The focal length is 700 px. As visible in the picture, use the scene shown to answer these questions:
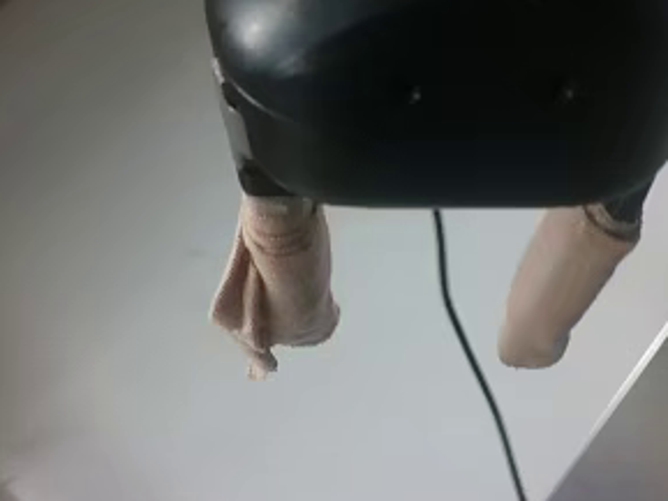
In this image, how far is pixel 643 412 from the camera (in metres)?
0.323

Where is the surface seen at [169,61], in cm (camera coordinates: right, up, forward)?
(-38.4, 44.5, 170.7)

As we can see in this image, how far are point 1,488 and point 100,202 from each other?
0.592 metres

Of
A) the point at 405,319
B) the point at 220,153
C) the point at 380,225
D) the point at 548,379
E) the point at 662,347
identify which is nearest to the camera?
the point at 662,347

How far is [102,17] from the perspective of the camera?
1.893m

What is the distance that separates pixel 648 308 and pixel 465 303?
281 millimetres

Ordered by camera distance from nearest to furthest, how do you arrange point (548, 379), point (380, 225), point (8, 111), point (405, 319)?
1. point (548, 379)
2. point (405, 319)
3. point (380, 225)
4. point (8, 111)

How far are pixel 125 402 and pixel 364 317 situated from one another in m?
0.446

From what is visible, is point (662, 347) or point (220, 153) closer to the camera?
point (662, 347)

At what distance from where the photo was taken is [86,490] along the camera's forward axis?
119.4 centimetres

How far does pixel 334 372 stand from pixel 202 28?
0.981 meters

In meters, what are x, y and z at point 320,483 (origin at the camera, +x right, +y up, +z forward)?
(-0.021, -0.361, 1.080)

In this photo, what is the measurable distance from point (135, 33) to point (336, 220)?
0.853 m

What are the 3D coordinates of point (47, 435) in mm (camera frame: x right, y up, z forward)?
(-503, -326, 1272)

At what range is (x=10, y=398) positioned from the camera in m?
1.334

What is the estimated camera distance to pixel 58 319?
1395 mm

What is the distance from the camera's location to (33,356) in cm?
136.9

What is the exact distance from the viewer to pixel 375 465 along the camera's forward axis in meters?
1.066

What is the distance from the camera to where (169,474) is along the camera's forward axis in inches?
45.79

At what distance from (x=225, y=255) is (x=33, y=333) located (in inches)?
15.86

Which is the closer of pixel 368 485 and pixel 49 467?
pixel 368 485

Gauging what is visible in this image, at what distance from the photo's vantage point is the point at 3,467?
1264mm

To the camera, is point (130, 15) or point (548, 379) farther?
point (130, 15)
